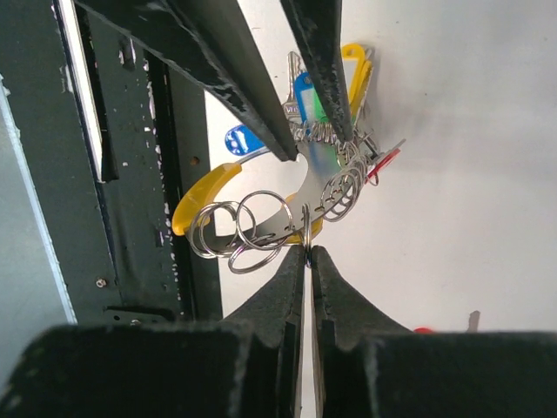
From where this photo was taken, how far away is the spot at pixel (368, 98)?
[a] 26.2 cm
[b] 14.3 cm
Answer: a
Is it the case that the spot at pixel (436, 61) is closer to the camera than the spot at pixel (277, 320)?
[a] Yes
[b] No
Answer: b
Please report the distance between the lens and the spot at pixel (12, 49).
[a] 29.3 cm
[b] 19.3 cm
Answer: a
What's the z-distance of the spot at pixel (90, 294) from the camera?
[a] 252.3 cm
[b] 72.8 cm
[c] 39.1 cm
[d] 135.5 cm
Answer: c
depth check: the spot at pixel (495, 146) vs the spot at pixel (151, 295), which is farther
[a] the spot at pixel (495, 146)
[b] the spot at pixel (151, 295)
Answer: b
